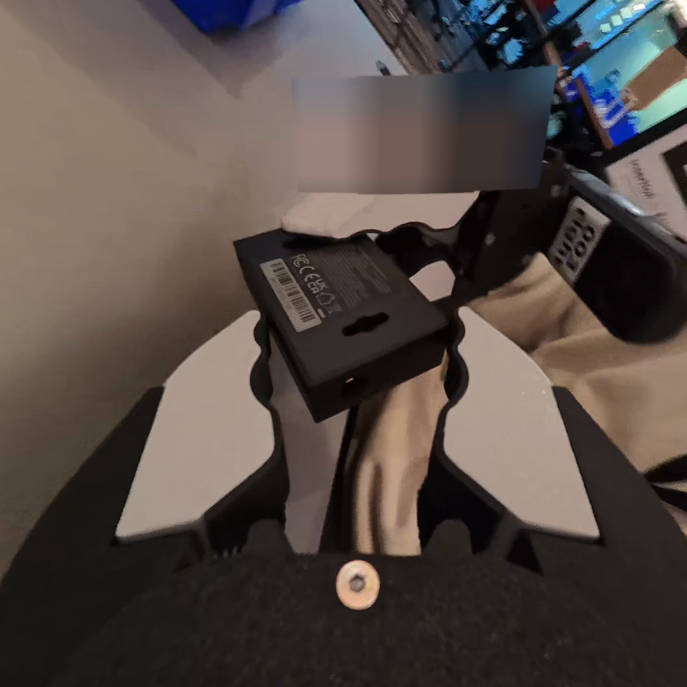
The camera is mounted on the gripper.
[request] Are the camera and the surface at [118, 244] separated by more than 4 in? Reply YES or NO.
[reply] YES
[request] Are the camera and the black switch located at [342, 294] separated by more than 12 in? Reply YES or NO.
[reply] NO
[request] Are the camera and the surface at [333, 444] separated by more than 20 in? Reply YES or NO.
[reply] NO
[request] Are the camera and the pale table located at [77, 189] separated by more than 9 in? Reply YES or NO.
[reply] NO
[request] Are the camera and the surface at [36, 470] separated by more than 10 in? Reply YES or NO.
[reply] NO
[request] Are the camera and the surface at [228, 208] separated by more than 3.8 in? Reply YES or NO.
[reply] YES
